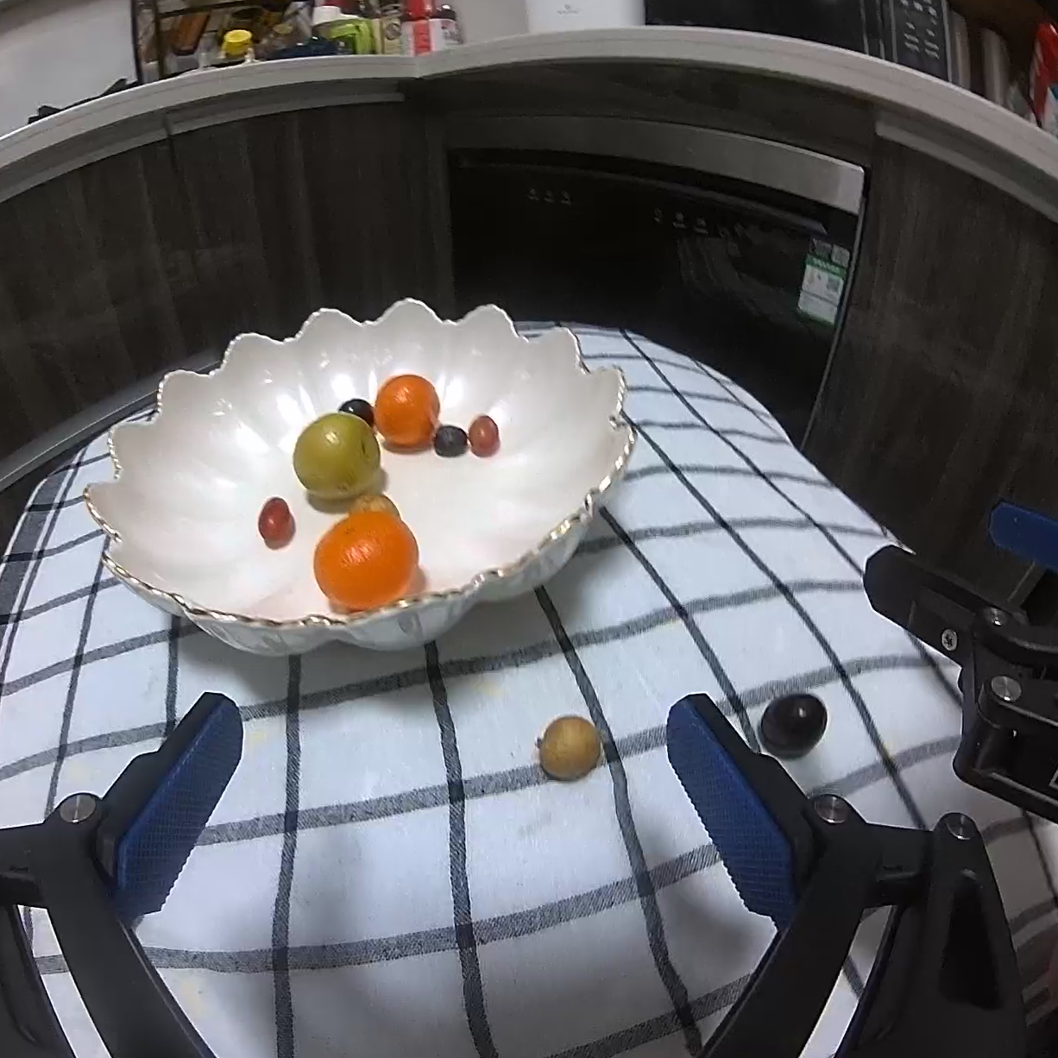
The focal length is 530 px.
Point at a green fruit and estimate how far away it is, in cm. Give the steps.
Position in the image: (337, 454)
Opposite edges: (293, 455), (379, 455)
Size in pixels = 379 - 293 = 86 px
Actual size ~ 4.7 cm
Depth = focal length * actual size / size in pixels = 530 * 4.7 / 86 = 29.0 cm
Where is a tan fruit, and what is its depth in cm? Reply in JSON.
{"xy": [570, 748], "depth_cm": 17.4}
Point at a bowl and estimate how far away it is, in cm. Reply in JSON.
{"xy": [185, 443], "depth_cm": 29.9}
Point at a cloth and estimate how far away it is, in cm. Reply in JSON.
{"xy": [375, 909], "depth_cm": 14.9}
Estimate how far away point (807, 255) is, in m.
0.38
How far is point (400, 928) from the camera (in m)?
0.14
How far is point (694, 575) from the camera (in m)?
0.25
